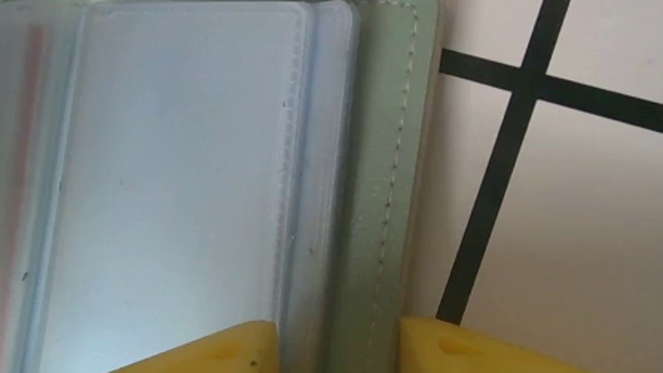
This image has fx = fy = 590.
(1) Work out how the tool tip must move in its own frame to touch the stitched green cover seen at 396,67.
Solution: right by 0.9 centimetres, up by 4.0 centimetres, forward by 2.0 centimetres
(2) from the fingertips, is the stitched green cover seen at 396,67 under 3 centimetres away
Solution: no
